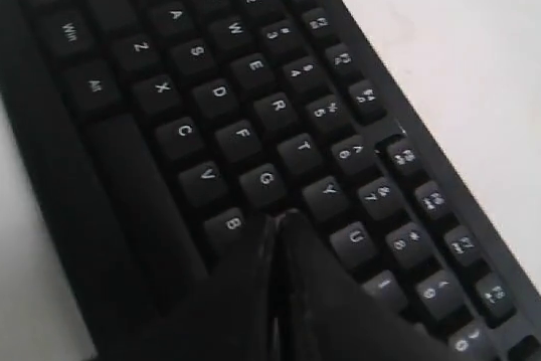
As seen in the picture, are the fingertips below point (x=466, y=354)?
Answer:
No.
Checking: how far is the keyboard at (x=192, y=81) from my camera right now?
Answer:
It's 19.1 cm away.
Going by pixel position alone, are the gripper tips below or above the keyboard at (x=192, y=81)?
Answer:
In the shot, the gripper tips are below the keyboard at (x=192, y=81).
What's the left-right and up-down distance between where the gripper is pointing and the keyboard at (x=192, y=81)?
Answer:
I'd say 3.0 cm left and 2.6 cm up.
